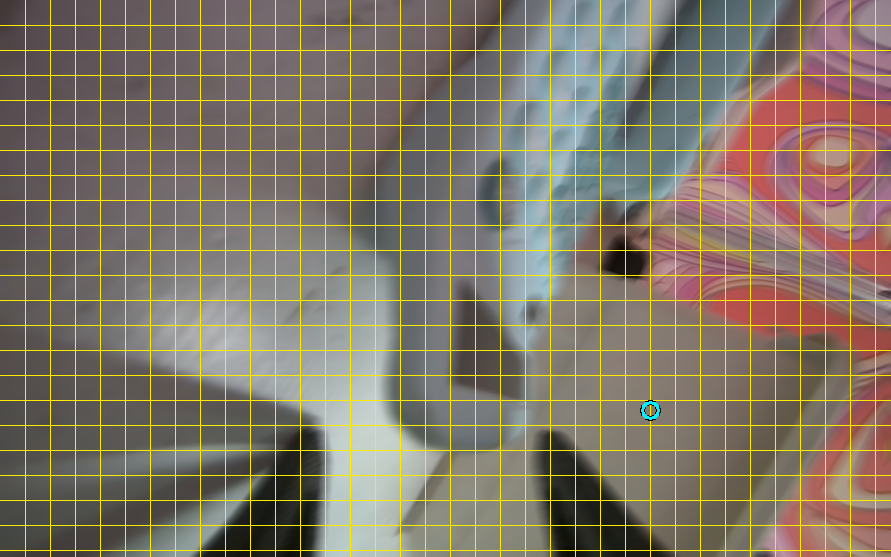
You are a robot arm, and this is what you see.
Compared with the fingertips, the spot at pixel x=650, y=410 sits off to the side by 0.114m right.
